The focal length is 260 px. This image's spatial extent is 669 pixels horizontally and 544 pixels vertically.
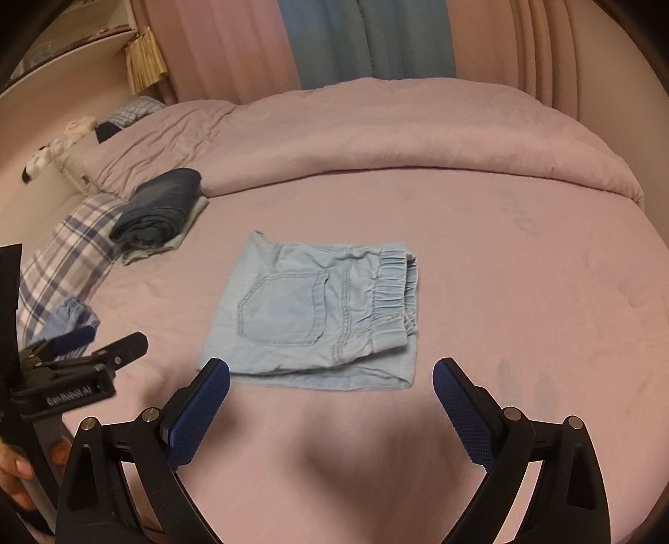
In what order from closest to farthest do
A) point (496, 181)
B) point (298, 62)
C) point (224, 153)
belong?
point (496, 181) < point (224, 153) < point (298, 62)

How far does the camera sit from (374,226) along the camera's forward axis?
0.381 meters

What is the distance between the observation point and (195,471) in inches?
7.56

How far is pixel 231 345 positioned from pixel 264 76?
1.334 metres

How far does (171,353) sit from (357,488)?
0.302 m

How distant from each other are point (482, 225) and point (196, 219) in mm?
617

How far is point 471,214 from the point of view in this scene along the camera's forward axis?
0.352 metres

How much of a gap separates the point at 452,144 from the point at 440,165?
0.168 feet

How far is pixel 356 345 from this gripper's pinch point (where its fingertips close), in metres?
0.110

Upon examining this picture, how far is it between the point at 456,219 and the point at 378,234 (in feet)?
0.406

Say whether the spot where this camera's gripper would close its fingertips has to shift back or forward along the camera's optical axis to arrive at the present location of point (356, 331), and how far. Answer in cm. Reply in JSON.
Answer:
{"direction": "forward", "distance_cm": 11.6}

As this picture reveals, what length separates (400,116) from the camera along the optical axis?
0.499 m

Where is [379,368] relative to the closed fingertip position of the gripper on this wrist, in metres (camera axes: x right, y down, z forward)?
(0.041, 0.041, 0.099)

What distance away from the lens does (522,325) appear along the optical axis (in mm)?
222

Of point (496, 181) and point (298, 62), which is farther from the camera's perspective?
point (298, 62)

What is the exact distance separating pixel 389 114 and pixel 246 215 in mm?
416

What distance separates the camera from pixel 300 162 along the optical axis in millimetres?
514

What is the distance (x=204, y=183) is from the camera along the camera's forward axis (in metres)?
0.588

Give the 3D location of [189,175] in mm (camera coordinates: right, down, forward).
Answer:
(-371, -279, 550)

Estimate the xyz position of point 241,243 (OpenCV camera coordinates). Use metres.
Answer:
(-0.166, -0.074, 0.441)

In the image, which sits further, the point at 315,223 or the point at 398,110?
the point at 398,110

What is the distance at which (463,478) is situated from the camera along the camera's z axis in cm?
14.8

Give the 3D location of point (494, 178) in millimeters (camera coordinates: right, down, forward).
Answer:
(314, -208, 406)

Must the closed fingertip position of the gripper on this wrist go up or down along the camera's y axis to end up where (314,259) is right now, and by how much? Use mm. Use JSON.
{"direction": "up", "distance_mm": 66}

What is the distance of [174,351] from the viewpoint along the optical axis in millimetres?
314

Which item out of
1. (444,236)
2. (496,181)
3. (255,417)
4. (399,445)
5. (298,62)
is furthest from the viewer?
(298,62)
